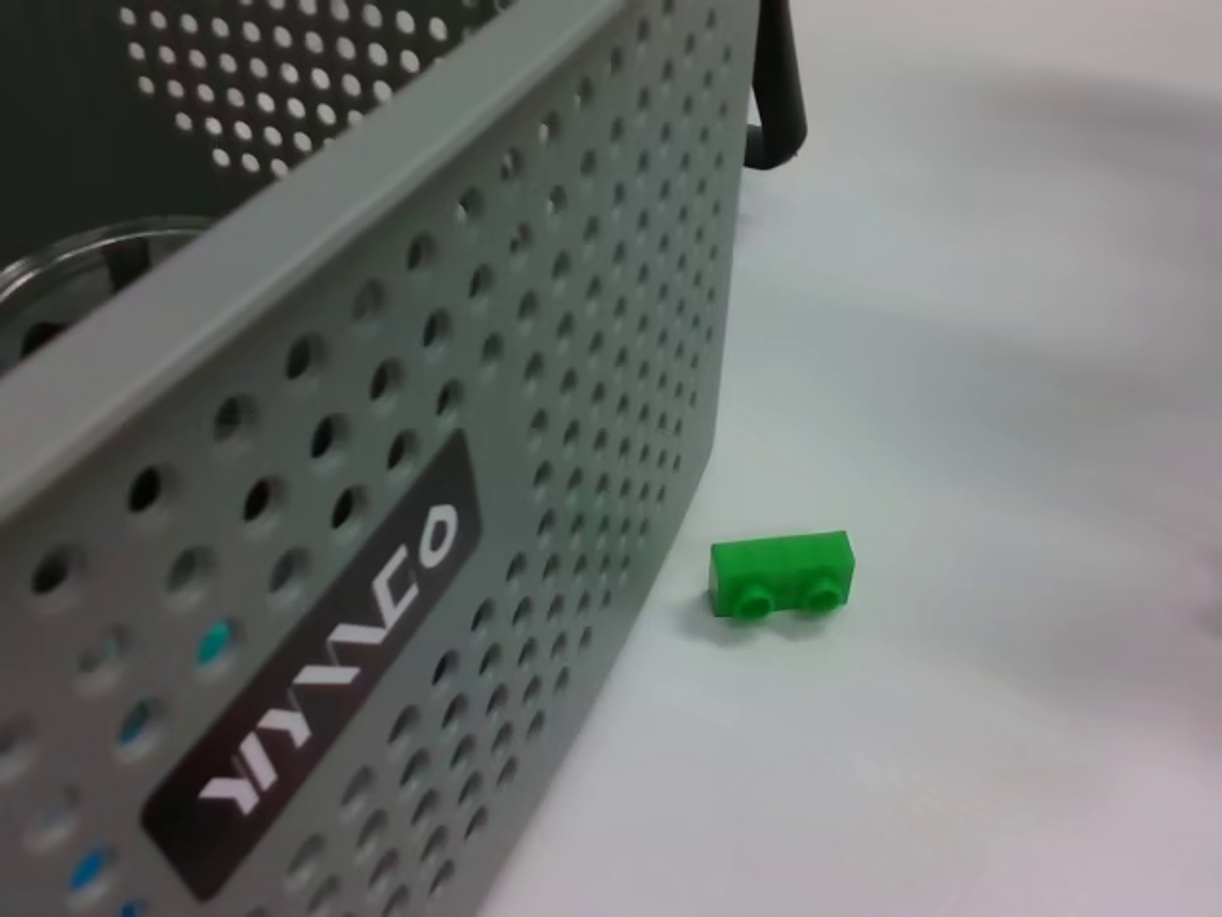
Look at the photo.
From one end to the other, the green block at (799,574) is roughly three centimetres.
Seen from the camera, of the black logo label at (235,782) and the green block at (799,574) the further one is the green block.
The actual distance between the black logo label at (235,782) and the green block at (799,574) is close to sixteen centimetres.
